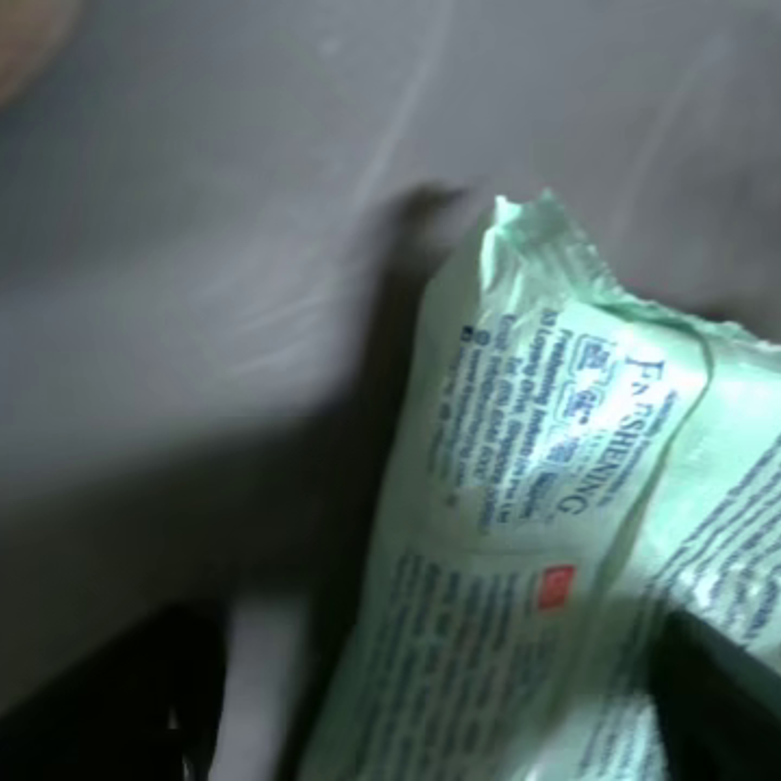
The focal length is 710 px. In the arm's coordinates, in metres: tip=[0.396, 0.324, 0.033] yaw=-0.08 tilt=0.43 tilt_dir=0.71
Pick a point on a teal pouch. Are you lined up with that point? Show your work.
Teal pouch: at (654, 519)
Where the gripper would land: (420, 641)
Gap right in the picture ≈ 0.024 m
Gap up in the picture ≈ 0.020 m
Picture right, in the arm's axes = (cos(yaw), sin(yaw)) = (cos(-0.08), sin(-0.08)) = (0.997, -0.080)
Picture up, in the arm's axes = (-sin(yaw), cos(yaw)) = (0.080, 0.997)
Move = gap right · picture right + gap up · picture up = 0.024 · (0.997, -0.080) + 0.020 · (0.080, 0.997) = (0.026, 0.018) m
Target = tip + move = (0.396, 0.324) + (0.026, 0.018) = (0.422, 0.342) m
Length of the move = √(0.026² + 0.018²) = 0.032 m
Lined up (within 0.02 m)? 0.032 ≥ 0.02, so no
